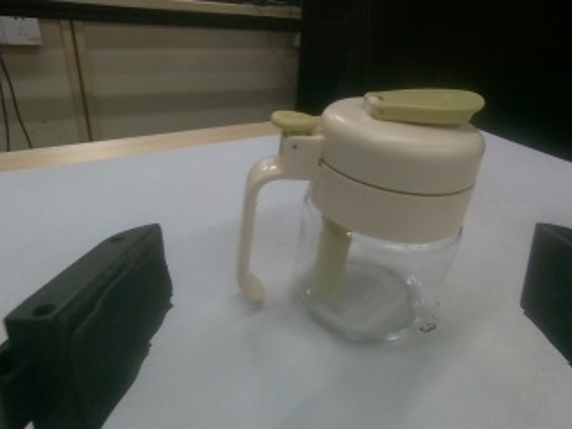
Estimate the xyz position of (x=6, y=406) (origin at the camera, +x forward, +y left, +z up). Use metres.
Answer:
(0.052, 0.036, -0.025)

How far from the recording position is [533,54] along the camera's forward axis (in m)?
0.88

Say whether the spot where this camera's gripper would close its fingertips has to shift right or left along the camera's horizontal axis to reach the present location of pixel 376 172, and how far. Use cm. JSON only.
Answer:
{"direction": "right", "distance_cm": 2.2}

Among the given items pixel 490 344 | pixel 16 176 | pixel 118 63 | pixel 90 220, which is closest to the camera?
pixel 490 344

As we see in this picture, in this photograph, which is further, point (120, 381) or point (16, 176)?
point (16, 176)

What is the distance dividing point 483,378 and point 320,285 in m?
0.10

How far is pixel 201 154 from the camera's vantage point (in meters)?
0.41

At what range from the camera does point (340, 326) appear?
21.0 cm

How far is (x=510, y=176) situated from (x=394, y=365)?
0.34 metres

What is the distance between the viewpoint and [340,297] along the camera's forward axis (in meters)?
0.20

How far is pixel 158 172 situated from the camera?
36.3cm

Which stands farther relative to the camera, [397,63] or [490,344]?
[397,63]

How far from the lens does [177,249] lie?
0.27m

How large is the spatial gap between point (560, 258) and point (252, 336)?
166 millimetres

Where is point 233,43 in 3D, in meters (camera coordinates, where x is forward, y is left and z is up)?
(1.563, 0.209, 0.683)

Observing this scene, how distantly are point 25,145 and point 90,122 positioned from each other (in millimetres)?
213

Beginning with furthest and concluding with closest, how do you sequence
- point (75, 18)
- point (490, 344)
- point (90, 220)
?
point (75, 18)
point (90, 220)
point (490, 344)

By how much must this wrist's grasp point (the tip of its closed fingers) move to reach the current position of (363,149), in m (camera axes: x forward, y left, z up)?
(0.047, -0.017, 0.035)

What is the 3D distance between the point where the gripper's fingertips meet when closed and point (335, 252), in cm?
7.9

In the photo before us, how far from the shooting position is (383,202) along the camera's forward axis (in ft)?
0.53

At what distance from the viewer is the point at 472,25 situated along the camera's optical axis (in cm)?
99.2

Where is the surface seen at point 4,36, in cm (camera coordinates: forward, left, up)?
(113.3, 79.4, 50.3)

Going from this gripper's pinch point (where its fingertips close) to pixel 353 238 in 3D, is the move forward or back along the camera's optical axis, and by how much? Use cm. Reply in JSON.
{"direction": "forward", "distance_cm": 6.8}

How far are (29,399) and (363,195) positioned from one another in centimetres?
13.2

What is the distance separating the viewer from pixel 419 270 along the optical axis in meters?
0.18

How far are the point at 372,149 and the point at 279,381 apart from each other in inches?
4.66

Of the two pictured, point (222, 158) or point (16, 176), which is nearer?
point (16, 176)
